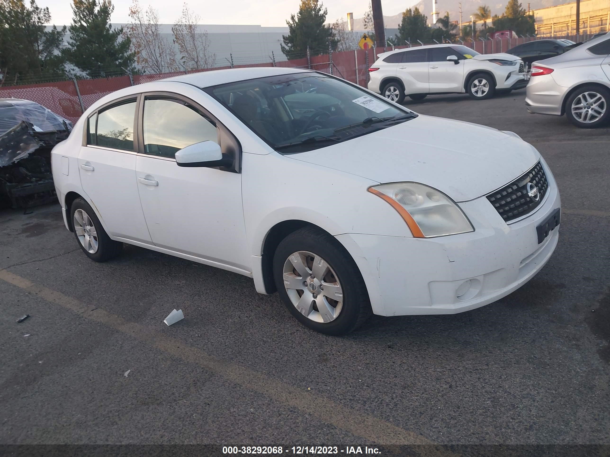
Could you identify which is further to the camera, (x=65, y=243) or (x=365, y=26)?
(x=365, y=26)

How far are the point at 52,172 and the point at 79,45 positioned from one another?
24028mm

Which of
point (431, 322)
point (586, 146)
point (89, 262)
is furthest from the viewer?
point (586, 146)

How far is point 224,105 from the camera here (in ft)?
11.9

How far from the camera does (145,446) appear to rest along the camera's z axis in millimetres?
2545

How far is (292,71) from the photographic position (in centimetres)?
442

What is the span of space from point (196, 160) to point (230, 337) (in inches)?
47.3

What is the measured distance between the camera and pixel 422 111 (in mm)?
13719

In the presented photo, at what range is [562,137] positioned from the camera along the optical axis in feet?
27.1

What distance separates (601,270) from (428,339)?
152 cm

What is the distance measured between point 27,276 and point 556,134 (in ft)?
26.0

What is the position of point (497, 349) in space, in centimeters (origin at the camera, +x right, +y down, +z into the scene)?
(111, 70, 298)

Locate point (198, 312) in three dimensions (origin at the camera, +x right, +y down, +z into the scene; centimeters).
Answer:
(-80, 63, 390)

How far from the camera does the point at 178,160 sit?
3332 mm

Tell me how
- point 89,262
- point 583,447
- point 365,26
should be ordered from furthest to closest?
point 365,26, point 89,262, point 583,447

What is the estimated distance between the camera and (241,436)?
2529 millimetres

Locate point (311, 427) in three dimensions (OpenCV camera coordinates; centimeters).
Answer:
(3, 98, 254)

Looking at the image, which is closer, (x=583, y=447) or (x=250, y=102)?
(x=583, y=447)

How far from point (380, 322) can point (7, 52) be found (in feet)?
84.5

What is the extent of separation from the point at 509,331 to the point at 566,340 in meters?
0.31

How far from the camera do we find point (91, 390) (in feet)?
10.0

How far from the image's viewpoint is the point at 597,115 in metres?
8.30
